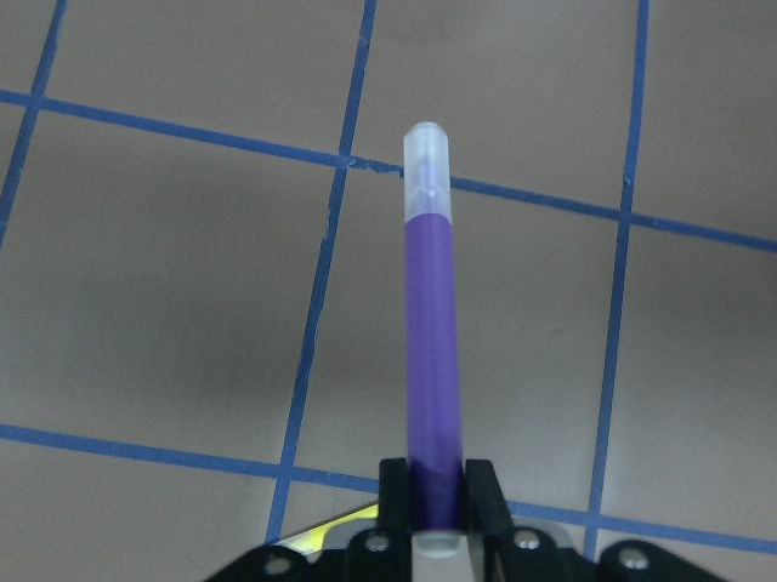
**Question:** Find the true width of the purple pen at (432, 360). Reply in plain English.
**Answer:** Best guess: 14 mm.

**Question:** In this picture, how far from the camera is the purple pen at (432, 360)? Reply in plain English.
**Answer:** Depth: 162 mm.

